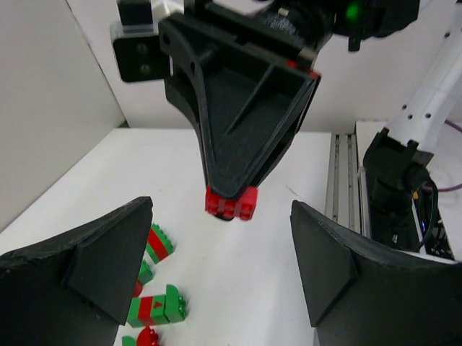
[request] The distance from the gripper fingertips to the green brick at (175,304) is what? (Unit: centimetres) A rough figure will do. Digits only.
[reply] 32
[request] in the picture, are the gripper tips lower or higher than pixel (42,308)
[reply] higher
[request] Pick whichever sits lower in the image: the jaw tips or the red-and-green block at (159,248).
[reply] the red-and-green block at (159,248)
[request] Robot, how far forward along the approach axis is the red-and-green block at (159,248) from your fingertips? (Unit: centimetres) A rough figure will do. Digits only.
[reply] 13
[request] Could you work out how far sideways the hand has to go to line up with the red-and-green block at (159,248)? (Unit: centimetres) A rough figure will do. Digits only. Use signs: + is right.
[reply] -12
